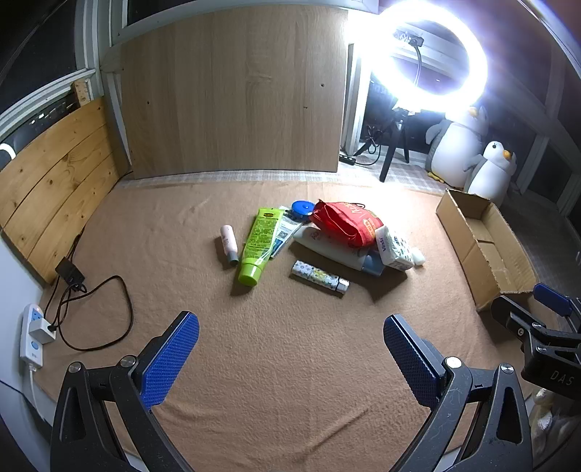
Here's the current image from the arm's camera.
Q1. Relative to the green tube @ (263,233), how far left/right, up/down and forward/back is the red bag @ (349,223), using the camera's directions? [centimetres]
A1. 12.4 centimeters to the right, 1.1 centimeters up and 4.5 centimeters back

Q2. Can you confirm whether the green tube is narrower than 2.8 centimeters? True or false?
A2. false

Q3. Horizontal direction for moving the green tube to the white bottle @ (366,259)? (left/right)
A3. right

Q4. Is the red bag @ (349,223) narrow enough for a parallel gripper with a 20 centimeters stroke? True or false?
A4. true

